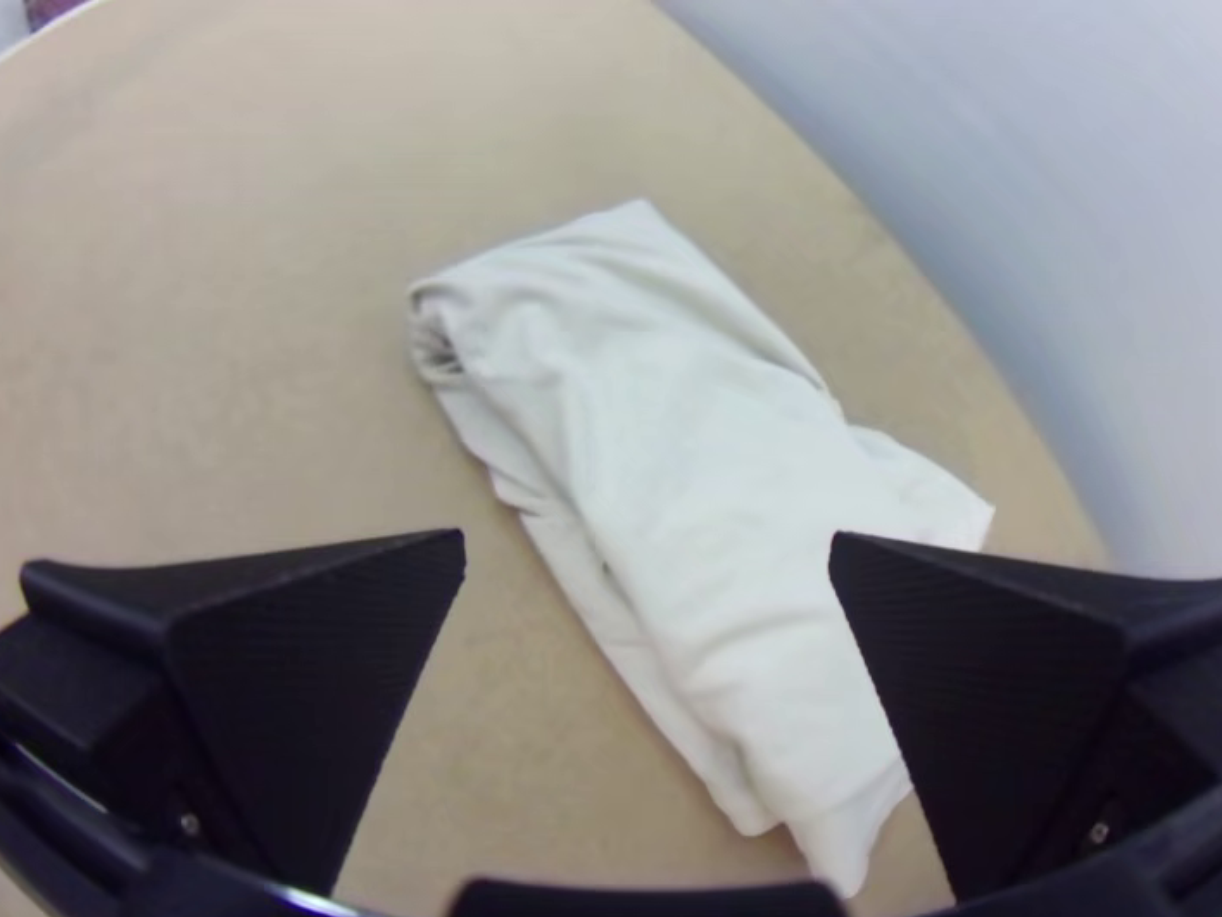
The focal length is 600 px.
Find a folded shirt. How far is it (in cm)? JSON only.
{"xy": [667, 468], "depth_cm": 22.0}
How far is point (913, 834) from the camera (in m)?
0.218
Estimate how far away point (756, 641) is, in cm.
19.5
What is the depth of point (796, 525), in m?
0.212
